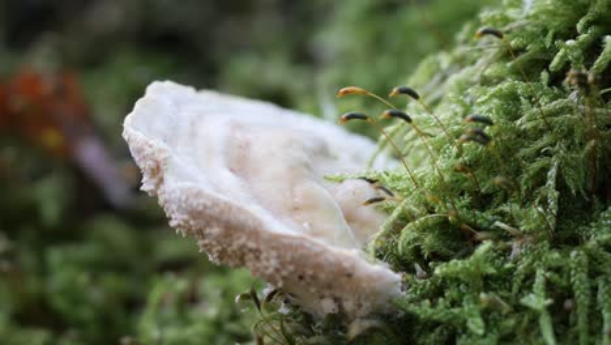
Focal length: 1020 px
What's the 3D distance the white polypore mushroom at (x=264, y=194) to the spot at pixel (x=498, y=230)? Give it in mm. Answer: About 26 millimeters
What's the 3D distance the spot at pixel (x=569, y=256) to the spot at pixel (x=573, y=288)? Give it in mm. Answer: About 4 millimeters
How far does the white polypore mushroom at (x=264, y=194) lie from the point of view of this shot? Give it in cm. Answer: About 11.3 centimeters
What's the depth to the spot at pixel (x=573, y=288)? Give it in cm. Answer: About 10.6 centimeters
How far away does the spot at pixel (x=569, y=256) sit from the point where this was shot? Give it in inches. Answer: About 4.3 inches
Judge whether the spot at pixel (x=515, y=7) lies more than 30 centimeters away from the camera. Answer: No
